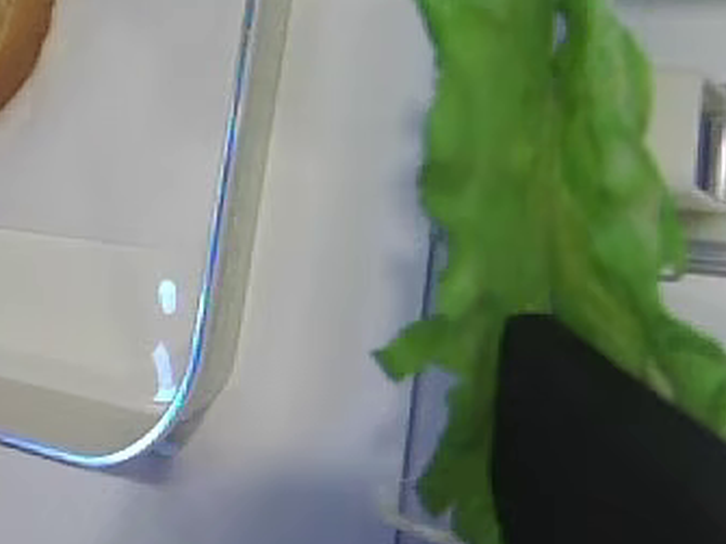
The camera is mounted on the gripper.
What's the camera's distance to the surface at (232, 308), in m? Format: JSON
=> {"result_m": 0.24}
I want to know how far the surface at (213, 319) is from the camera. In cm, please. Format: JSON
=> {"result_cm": 23}
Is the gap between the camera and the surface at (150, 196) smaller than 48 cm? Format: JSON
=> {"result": true}
